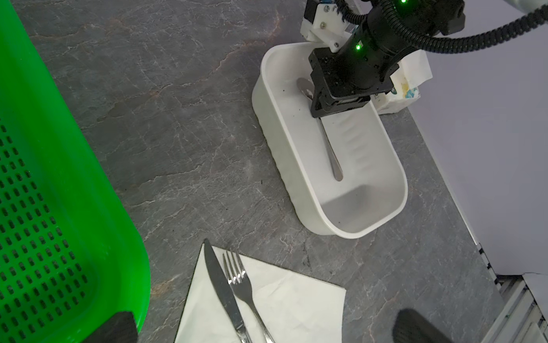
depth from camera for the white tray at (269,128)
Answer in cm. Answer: 35.1 centimeters
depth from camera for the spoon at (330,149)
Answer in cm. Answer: 41.8 centimeters
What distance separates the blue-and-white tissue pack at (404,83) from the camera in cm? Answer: 45.9 centimeters
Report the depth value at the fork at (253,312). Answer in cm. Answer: 29.1 centimeters
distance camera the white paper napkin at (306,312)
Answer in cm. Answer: 32.3 centimeters
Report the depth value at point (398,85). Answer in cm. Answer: 45.5 centimeters
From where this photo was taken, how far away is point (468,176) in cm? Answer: 55.9 centimeters
